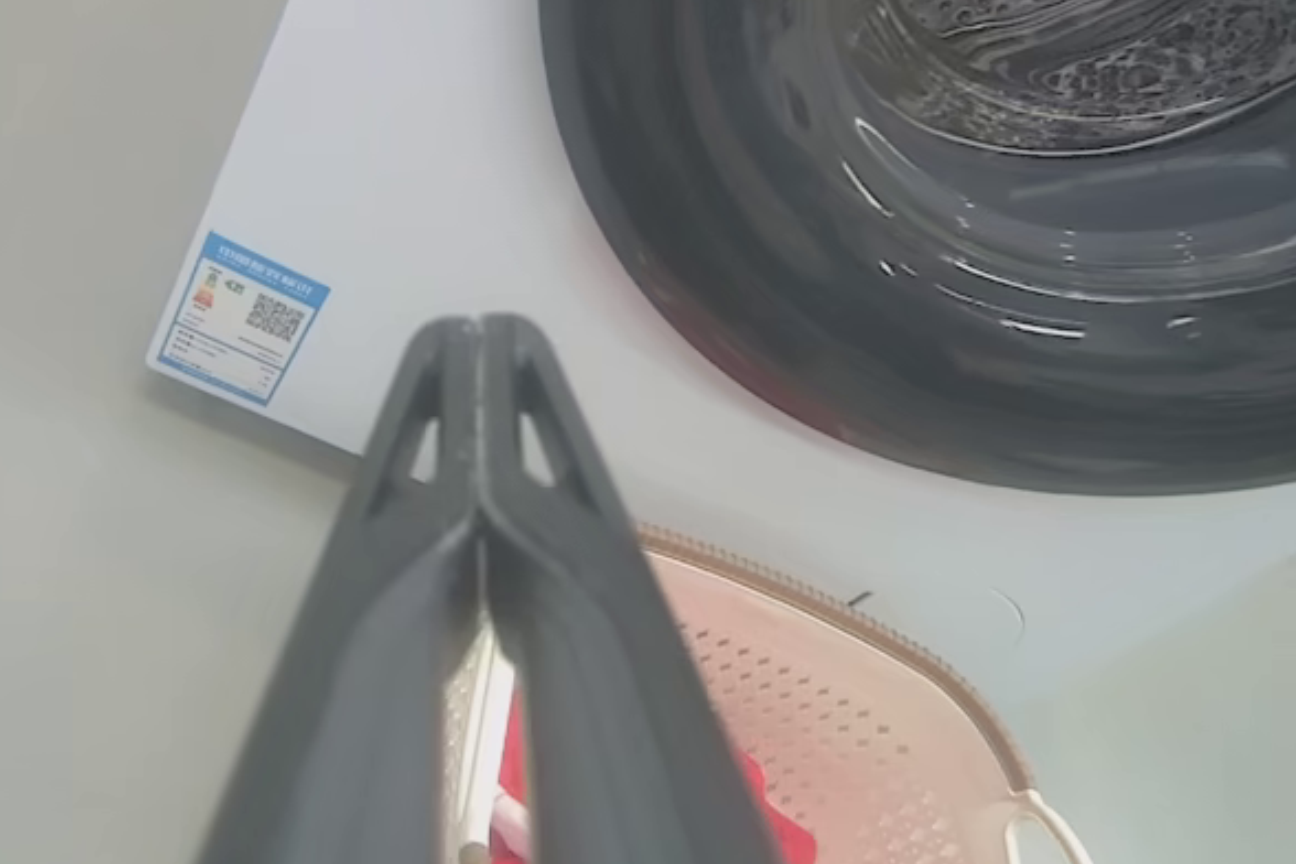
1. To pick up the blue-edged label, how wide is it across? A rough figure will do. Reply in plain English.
Approximately 0.07 m.
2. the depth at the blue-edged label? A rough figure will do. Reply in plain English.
About 0.58 m from the camera.
